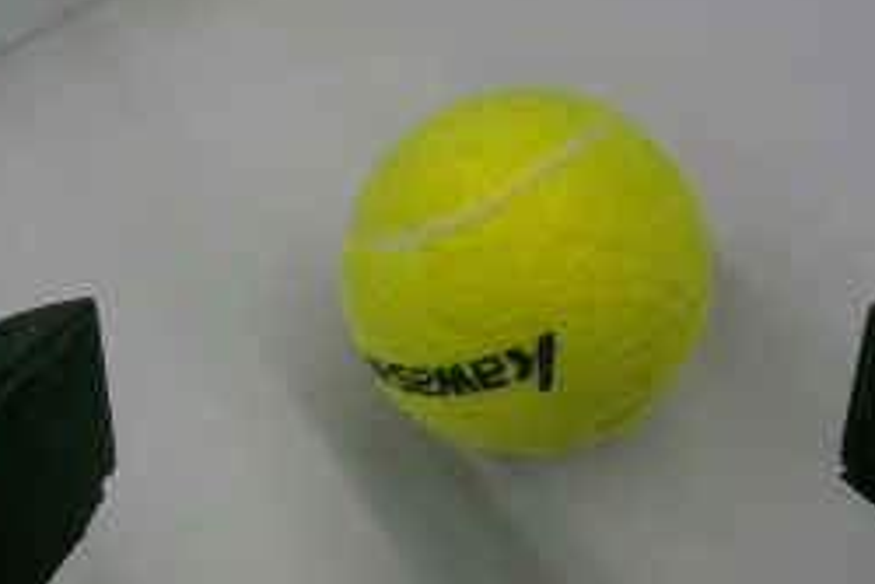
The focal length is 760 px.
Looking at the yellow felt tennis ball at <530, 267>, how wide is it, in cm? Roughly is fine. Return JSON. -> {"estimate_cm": 6}
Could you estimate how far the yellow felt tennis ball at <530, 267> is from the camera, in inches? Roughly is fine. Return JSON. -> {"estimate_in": 4}
